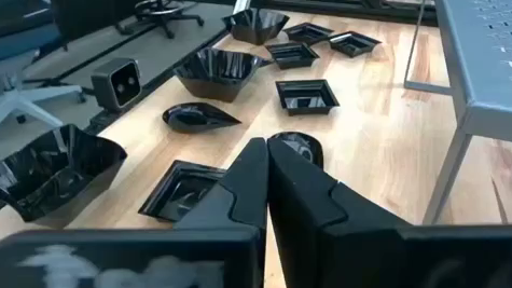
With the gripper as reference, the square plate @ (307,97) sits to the right.
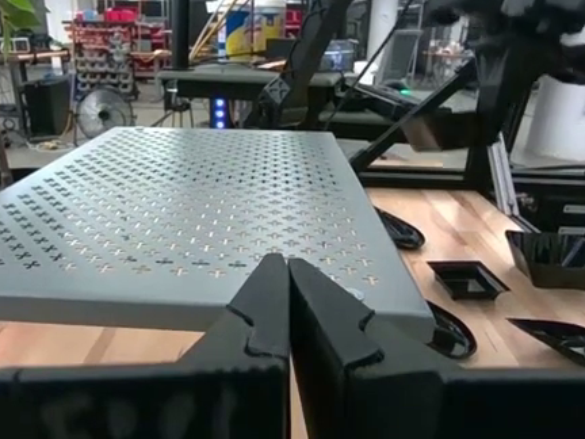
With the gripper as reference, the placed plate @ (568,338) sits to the right.
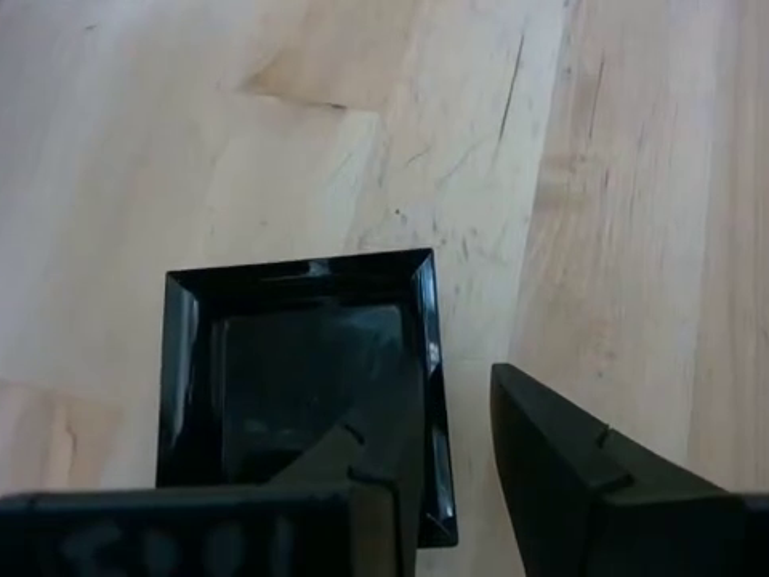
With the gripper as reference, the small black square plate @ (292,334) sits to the left.
